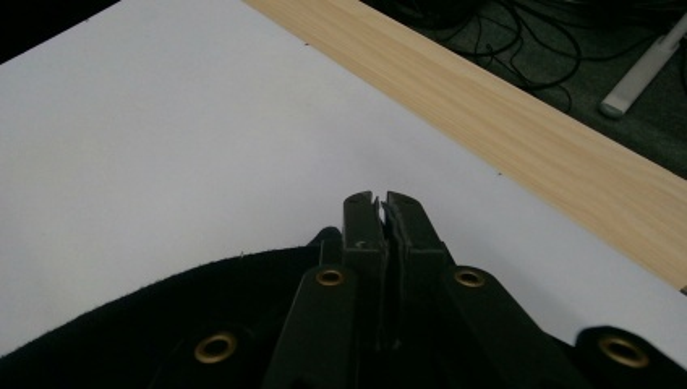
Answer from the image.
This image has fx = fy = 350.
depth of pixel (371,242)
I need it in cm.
roughly 8.3 cm

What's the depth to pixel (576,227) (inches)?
roughly 8.5 in

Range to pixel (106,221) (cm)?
roughly 24.5 cm

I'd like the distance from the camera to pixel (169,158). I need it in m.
roughly 0.267 m

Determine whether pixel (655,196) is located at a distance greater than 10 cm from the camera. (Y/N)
Y

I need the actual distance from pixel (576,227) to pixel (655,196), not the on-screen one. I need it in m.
roughly 0.082 m

